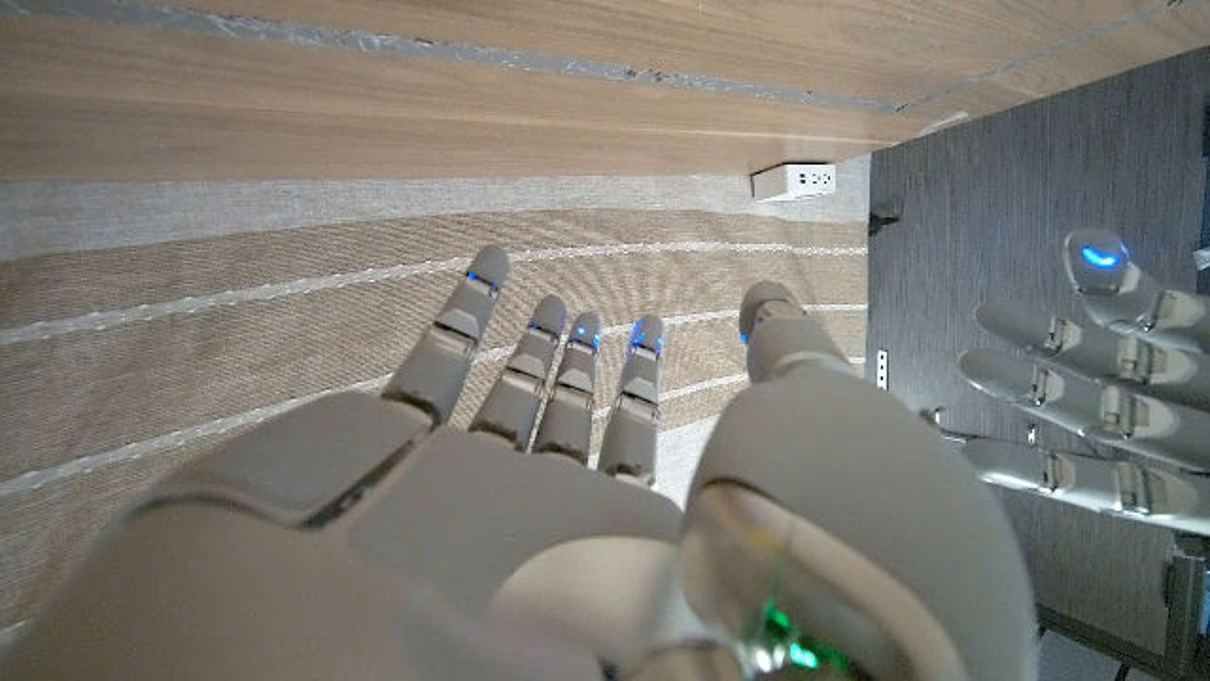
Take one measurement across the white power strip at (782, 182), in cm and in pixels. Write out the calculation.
Physical size ≈ 15.7 cm
Opposite edges: (753, 185), (834, 179)
Size in pixels = √((834 − 753)² + (185 − 179)²) = 81 px
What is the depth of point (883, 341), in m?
1.917
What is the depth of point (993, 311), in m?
0.191
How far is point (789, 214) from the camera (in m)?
0.824
